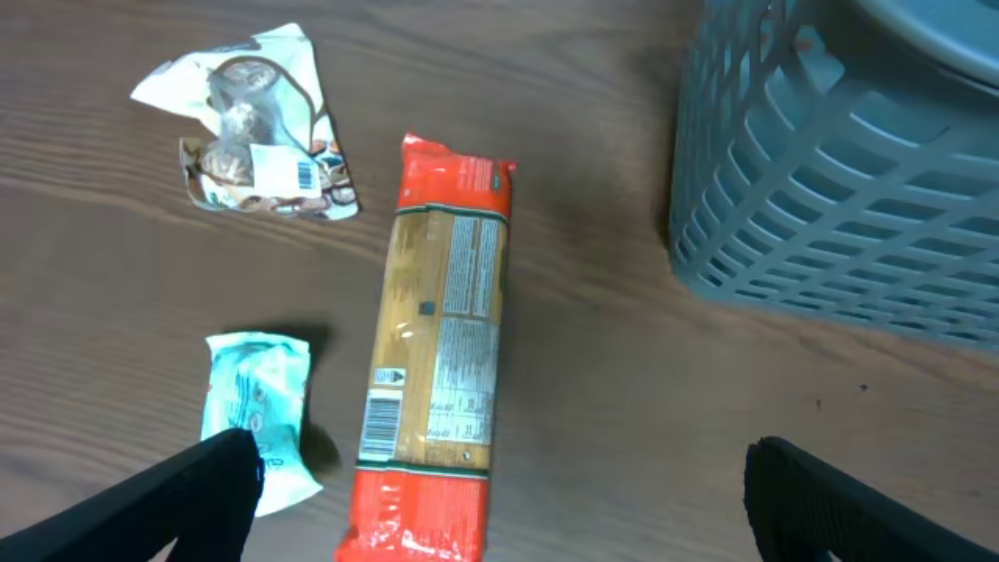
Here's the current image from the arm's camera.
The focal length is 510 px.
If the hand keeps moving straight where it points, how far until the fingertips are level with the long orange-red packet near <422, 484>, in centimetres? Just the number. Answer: 15.1
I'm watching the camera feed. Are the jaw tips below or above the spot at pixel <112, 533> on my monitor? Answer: above
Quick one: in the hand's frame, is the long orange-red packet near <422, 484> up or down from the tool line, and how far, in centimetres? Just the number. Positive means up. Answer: -17.4
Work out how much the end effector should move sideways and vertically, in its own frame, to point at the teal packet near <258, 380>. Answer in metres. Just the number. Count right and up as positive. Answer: -0.155, -0.126
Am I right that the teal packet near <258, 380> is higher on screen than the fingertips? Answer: yes
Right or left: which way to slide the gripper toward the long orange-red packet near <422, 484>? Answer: left
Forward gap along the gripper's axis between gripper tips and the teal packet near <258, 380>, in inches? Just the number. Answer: 7.5
